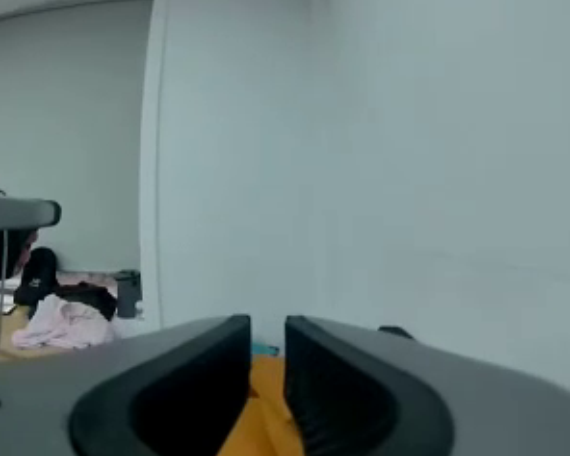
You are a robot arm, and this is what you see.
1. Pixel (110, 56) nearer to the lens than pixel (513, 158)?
no
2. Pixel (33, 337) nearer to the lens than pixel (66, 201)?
yes
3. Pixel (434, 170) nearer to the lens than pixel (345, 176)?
yes
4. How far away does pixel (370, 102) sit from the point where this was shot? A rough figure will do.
approximately 101 cm
